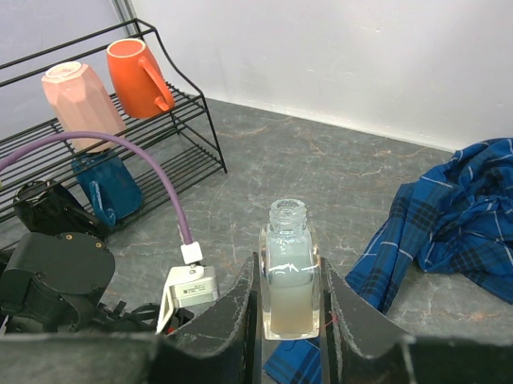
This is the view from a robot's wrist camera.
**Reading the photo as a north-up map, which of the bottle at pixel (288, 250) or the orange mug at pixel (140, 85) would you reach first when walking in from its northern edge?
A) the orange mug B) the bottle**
A

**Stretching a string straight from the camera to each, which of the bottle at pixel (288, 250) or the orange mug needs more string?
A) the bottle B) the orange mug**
B

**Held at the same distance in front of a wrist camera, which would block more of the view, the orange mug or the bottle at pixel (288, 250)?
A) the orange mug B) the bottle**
A

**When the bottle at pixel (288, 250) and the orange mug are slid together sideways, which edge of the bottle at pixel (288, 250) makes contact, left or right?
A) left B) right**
A

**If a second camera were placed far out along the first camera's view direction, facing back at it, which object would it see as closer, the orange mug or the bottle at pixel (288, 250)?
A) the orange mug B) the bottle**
A

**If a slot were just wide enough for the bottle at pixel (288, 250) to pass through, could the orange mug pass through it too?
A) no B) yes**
A

